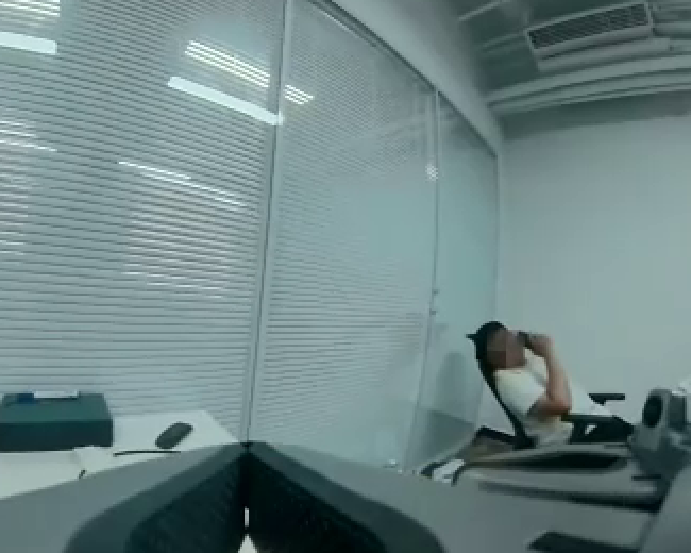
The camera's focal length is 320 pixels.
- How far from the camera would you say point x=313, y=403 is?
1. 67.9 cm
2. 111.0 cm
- 2
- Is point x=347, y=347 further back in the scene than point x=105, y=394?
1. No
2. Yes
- 2
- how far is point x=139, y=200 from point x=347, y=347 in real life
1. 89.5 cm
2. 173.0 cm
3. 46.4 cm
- 1
